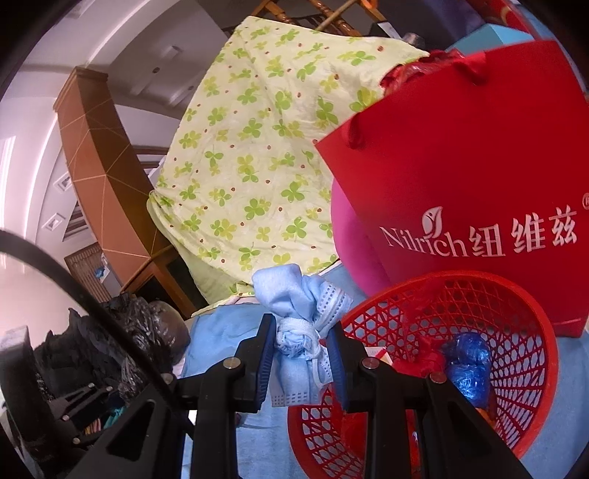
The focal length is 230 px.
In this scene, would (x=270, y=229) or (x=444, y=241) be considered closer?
(x=444, y=241)

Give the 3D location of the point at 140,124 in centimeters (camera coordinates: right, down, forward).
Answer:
(-216.7, -184.8, 211.2)

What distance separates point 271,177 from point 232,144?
269mm

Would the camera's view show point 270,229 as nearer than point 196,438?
No

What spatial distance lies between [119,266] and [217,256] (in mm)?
698

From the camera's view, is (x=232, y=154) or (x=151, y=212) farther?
(x=151, y=212)

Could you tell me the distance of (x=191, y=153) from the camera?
1.01 m

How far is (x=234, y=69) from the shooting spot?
2.765 feet

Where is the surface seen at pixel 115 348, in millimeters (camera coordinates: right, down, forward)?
(-658, 318, 570)

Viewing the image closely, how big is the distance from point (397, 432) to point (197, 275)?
4.242 feet

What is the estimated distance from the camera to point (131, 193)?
40.46 inches

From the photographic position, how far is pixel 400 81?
0.26 m

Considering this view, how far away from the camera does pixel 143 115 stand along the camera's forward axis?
6.501ft

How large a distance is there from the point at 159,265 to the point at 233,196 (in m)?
0.54

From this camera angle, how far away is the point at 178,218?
3.586ft

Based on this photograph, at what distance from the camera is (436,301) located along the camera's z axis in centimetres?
22.8

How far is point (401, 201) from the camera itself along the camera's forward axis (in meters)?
0.21

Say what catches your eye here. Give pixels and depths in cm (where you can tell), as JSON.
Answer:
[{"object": "blue plastic wad", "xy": [468, 365], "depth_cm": 16.4}, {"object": "crumpled light-blue face mask", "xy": [298, 306], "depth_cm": 11.3}, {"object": "basket", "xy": [523, 369]}]
